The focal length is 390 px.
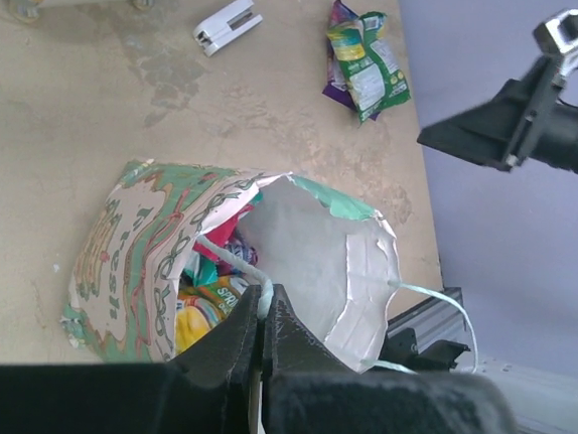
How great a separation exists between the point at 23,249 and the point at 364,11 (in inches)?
26.59

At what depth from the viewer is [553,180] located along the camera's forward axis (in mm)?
693

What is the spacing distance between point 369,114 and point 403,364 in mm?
419

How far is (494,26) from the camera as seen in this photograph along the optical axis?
72.3 cm

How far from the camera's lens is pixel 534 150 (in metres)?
0.382

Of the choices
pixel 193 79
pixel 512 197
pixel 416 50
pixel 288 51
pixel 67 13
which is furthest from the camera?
pixel 416 50

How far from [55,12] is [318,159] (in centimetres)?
38.3

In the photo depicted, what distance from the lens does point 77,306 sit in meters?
0.366

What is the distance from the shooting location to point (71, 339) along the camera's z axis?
38.4cm

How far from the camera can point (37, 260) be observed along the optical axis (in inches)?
14.76

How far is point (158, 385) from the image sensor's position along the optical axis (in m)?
0.032

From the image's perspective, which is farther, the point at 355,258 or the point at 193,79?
the point at 193,79

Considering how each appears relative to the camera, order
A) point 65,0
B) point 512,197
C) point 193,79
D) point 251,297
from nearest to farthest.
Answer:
point 251,297, point 65,0, point 193,79, point 512,197

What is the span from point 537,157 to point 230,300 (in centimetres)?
33.4

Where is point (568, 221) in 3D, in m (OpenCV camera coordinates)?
(0.493, 0.007, 0.684)

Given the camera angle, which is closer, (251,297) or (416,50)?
(251,297)

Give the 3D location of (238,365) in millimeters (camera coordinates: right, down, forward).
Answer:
(-10, 29, 75)

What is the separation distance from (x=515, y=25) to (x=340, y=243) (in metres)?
0.620

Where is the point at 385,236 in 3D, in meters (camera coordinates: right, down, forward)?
(0.082, 0.016, 0.334)

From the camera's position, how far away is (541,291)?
738 millimetres

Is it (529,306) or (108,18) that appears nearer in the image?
(108,18)

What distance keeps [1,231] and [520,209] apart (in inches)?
31.64

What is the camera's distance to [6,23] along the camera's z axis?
376 millimetres
